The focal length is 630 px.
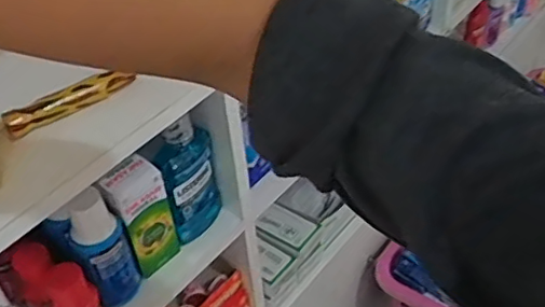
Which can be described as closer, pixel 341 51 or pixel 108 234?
pixel 341 51

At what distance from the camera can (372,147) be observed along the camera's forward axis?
23.4 centimetres

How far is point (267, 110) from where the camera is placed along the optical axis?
0.808 feet

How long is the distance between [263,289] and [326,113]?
0.66 m

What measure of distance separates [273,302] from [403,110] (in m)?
0.69

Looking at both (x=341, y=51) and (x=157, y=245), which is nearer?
(x=341, y=51)

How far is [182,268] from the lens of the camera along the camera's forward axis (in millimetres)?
693

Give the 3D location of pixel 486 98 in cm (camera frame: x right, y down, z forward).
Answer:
(7.7, -2.0, 23.0)

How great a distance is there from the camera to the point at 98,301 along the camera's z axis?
2.044ft

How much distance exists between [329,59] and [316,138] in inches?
1.19

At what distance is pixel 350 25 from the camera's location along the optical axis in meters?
0.24

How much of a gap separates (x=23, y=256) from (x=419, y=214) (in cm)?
46.5

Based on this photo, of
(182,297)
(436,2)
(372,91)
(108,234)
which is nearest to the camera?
(372,91)

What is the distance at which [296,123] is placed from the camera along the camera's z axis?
0.792ft

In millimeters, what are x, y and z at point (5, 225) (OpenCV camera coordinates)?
(-201, 55, 473)

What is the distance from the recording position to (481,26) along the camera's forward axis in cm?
128.3

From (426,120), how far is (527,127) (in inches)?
1.34

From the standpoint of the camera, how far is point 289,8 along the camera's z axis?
236mm

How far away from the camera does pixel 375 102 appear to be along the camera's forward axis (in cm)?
23.0

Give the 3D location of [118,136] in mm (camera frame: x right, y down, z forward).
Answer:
(-131, -15, 531)

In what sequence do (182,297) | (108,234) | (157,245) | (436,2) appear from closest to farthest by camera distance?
(108,234)
(157,245)
(182,297)
(436,2)

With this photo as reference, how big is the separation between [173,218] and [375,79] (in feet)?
1.57
